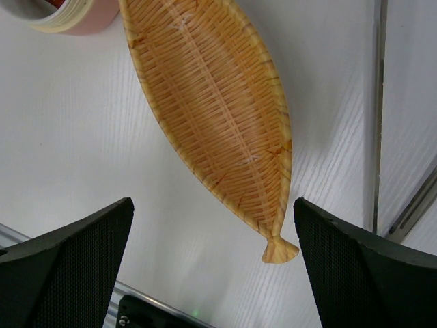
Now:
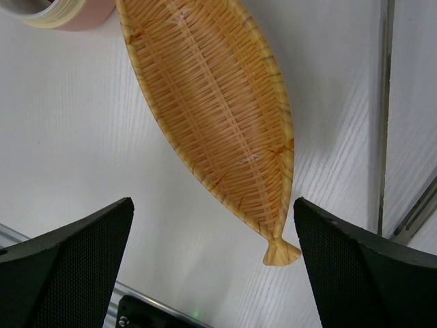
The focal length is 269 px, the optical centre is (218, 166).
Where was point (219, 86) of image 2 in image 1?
[219, 89]
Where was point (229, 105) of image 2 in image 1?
[229, 107]
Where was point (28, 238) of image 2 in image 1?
[28, 238]
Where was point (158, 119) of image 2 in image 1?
[160, 121]
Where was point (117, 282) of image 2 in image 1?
[118, 282]
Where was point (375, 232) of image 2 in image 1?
[371, 231]
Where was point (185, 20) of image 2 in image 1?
[186, 25]
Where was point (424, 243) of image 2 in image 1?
[418, 241]
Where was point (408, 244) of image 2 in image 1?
[403, 243]
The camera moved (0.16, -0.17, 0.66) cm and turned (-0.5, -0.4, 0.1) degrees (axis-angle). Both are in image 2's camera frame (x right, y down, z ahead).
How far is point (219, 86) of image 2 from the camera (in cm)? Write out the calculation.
Match in image 1: (219, 89)
Lens distortion: small
With the camera's turn undone = (219, 89) rotated by (0.5, 0.4, -0.1) degrees = (221, 86)
Disparity in x = 221 − 219 = 2 px, too small to triangulate
Depth by eye ≈ 22.5 cm
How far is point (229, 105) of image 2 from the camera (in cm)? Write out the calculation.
Match in image 1: (229, 107)
Lens distortion: small
With the camera's turn undone = (229, 107) rotated by (0.5, 0.4, -0.1) degrees = (231, 104)
Disparity in x = 231 − 229 = 2 px, too small to triangulate
Depth by eye ≈ 22.7 cm
